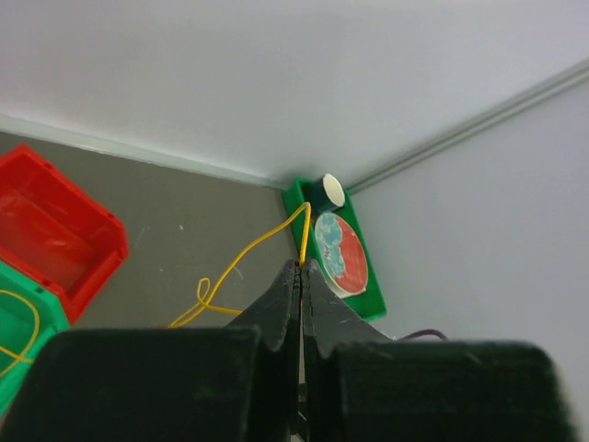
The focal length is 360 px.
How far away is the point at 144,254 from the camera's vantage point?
1.828 ft

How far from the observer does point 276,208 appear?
0.86 m

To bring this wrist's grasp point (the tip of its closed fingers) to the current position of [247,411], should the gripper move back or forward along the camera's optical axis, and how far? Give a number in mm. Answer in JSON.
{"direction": "back", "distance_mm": 113}

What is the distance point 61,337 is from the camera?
0.04 meters

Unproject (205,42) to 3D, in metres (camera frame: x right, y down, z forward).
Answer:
(-0.122, -0.234, 0.467)

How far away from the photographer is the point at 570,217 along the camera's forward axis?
0.77 meters

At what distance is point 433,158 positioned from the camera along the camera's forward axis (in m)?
0.96

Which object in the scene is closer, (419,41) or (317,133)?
(419,41)

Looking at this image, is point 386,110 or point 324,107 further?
point 386,110

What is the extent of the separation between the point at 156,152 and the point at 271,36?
0.30 m

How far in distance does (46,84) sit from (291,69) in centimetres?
33.4

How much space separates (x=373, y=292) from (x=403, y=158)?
0.38 m

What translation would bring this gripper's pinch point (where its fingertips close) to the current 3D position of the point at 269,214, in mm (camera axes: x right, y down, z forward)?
(-70, -37, 684)

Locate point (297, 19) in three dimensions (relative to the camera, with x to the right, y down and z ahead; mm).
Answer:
(-2, -266, 471)

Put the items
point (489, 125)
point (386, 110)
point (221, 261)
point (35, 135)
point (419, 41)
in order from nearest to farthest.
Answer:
1. point (35, 135)
2. point (419, 41)
3. point (221, 261)
4. point (386, 110)
5. point (489, 125)

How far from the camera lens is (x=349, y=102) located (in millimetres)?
683

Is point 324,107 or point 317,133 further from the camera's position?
point 317,133

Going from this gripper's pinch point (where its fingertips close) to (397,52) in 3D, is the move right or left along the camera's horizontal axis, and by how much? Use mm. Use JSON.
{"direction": "right", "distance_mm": 159}

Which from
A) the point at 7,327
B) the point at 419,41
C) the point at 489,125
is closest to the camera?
the point at 7,327

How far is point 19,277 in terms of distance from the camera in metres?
0.36

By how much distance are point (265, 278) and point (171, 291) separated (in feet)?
0.72

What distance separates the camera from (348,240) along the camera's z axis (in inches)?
38.71

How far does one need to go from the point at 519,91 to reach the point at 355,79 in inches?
18.16

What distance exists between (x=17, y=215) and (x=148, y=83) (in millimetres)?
242

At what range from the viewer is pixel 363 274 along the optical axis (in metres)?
0.95

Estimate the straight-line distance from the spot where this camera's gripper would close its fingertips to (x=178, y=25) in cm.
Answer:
40.9

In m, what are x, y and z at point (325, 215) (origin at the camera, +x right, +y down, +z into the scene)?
(0.067, -0.017, 0.923)
